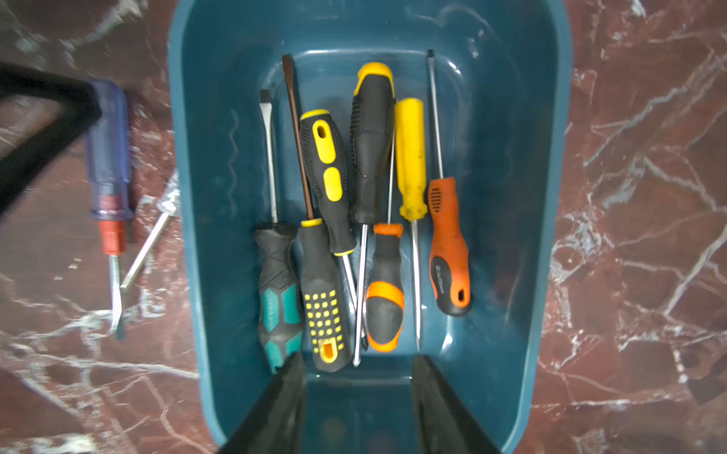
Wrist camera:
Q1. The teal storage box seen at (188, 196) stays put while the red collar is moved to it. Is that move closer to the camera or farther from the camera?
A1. closer

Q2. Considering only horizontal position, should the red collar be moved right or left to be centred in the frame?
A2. right

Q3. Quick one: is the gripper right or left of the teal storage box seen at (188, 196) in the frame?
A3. right

